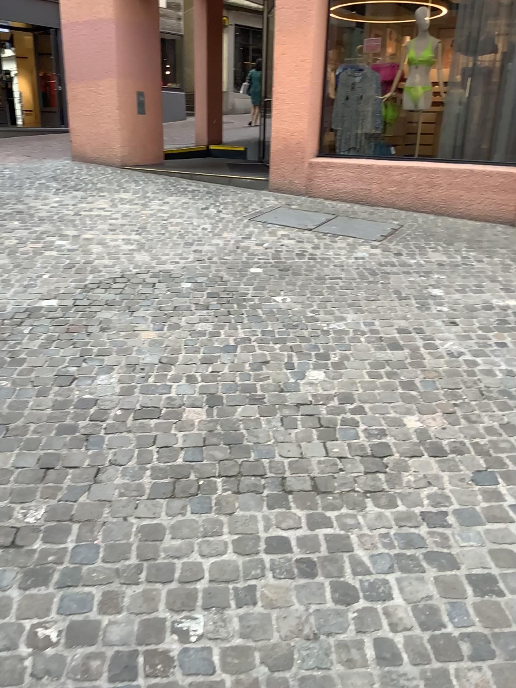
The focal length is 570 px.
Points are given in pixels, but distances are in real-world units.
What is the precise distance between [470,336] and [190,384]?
168 cm

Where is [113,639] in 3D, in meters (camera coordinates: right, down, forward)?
(-0.41, 0.85, 1.61)

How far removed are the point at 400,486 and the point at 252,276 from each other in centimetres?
231

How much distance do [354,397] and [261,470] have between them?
700mm

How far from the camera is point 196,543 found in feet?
6.35

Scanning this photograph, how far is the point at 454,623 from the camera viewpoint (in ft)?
5.46

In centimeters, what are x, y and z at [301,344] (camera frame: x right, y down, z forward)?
(25, 4, 325)

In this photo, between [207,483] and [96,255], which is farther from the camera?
[96,255]

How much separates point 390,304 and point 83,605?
8.82ft

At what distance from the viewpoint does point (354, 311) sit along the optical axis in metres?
3.65

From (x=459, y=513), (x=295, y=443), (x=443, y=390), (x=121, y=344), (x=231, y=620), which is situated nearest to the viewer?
(x=231, y=620)

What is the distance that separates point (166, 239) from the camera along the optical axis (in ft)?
16.4

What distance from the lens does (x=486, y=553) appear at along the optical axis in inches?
74.7

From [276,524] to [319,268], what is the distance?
8.75 ft

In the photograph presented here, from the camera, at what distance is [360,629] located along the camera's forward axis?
1.65 meters

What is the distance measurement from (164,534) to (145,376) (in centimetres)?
110

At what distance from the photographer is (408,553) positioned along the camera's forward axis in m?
1.90

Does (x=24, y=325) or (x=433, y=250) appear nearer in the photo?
(x=24, y=325)

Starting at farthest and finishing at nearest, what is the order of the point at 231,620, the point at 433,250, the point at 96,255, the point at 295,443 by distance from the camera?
the point at 433,250
the point at 96,255
the point at 295,443
the point at 231,620

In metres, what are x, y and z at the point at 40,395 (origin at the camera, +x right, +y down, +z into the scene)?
(-1.05, 0.28, 2.76)

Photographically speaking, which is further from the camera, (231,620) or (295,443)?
(295,443)

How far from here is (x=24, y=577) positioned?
179 cm

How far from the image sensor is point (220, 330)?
11.1 ft
